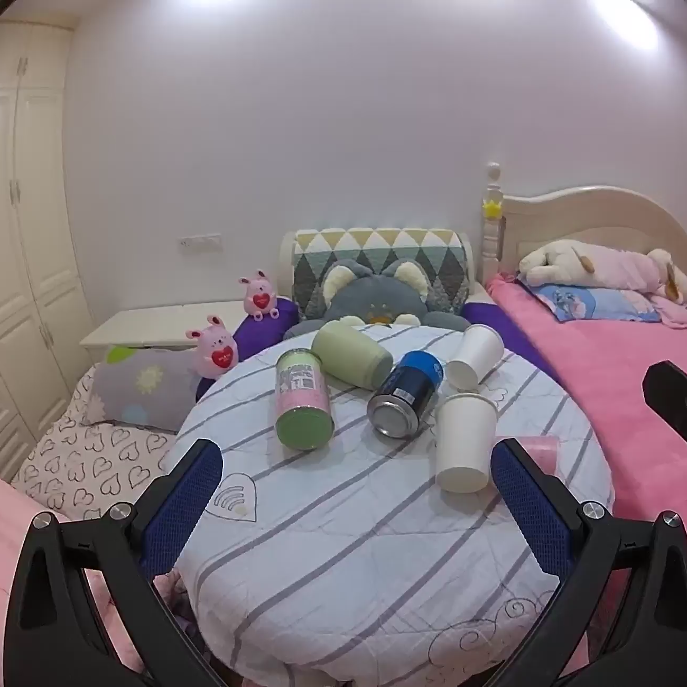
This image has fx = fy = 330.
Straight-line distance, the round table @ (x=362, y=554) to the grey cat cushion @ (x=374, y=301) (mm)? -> 898 millimeters
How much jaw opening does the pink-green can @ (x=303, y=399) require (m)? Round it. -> 0.06 meters
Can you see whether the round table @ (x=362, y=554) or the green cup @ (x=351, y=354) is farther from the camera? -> The green cup
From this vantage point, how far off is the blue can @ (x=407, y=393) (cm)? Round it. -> 37 centimeters
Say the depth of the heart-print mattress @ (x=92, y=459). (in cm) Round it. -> 82 centimeters
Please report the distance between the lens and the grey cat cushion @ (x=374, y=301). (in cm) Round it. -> 108 centimeters
